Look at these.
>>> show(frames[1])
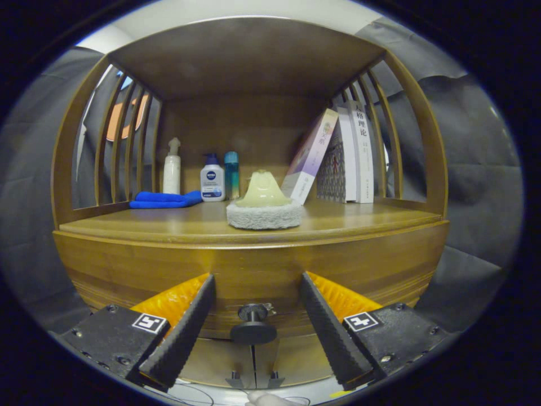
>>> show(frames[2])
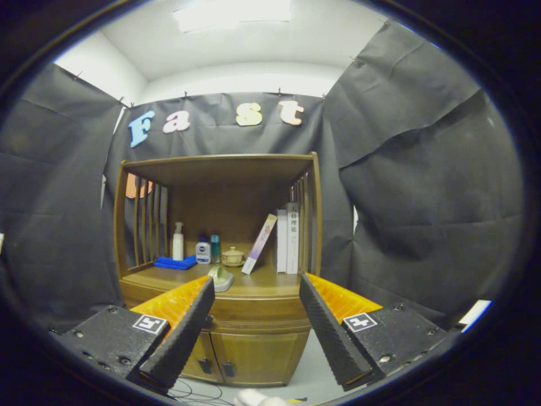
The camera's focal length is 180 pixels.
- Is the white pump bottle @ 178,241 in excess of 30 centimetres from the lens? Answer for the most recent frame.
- Yes.
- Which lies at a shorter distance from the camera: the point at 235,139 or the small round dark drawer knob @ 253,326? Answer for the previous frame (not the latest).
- The small round dark drawer knob @ 253,326.
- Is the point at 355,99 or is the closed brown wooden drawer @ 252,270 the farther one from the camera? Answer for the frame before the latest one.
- The point at 355,99.
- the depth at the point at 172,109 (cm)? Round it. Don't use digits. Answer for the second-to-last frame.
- Forty-three centimetres.
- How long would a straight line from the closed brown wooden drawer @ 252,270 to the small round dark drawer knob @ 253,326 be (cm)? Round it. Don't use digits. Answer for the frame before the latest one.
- Five centimetres.
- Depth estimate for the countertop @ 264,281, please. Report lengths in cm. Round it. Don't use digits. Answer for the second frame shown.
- Forty-nine centimetres.
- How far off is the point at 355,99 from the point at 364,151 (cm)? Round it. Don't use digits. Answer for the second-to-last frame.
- Seventeen centimetres.
